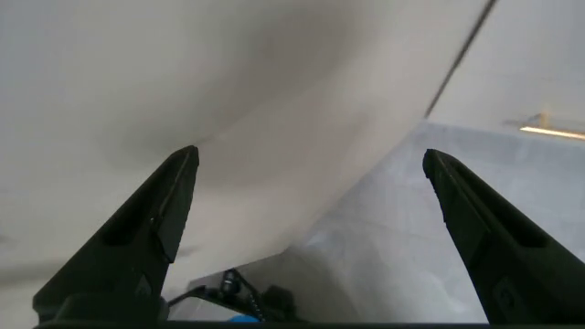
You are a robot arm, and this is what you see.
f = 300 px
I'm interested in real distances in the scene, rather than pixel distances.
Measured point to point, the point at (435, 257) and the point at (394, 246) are nine centimetres apart.
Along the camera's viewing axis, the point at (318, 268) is sixty-nine centimetres out.
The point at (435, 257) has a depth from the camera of sixty-four centimetres.
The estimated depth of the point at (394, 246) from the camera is sixty-six centimetres.
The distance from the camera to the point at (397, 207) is sixty-eight centimetres.
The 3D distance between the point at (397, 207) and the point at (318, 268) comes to twenty-three centimetres.
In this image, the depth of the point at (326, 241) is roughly seventy centimetres.
